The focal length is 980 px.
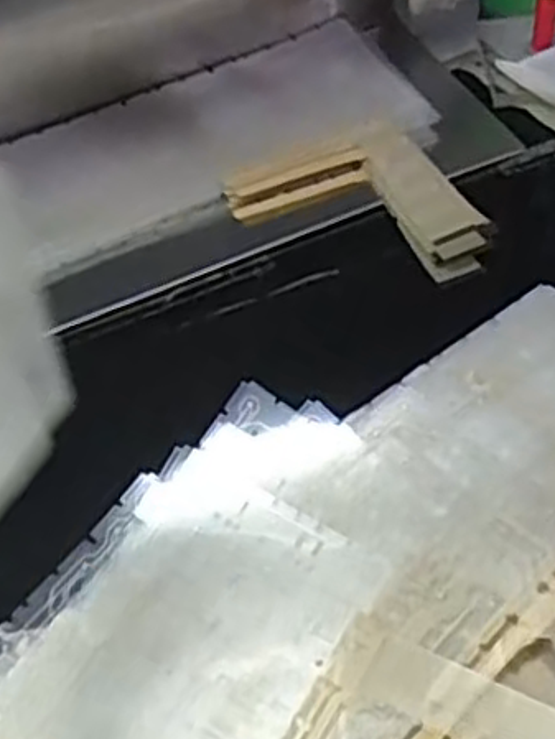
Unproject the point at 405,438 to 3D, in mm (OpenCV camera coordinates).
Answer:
(59, 31, 447)

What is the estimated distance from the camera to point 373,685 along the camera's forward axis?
14.87 inches

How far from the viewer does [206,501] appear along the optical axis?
43.3 cm

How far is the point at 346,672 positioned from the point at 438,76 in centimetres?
40.6

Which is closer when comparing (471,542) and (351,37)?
(471,542)

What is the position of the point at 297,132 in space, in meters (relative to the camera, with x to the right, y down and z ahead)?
(0.012, -0.148, 0.599)

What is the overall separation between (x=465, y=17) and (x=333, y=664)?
0.451 m

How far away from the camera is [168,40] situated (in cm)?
62.6

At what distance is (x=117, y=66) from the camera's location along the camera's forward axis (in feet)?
2.054

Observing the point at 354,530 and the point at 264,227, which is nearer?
the point at 354,530

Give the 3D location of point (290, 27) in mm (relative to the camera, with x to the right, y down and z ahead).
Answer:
(9, -234, 649)

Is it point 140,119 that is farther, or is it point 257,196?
point 140,119

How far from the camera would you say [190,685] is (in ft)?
1.280

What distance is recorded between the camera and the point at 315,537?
0.421 m

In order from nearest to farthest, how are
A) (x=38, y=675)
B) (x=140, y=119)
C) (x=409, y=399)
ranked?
(x=38, y=675)
(x=409, y=399)
(x=140, y=119)

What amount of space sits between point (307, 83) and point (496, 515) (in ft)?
1.106

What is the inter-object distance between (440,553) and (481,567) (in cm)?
1.8

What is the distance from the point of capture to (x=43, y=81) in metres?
0.611

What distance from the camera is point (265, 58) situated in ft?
2.121

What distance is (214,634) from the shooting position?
0.401 meters

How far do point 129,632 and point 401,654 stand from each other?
108 mm

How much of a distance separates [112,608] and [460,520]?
147mm

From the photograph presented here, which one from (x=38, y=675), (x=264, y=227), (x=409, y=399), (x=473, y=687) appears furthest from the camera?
(x=264, y=227)
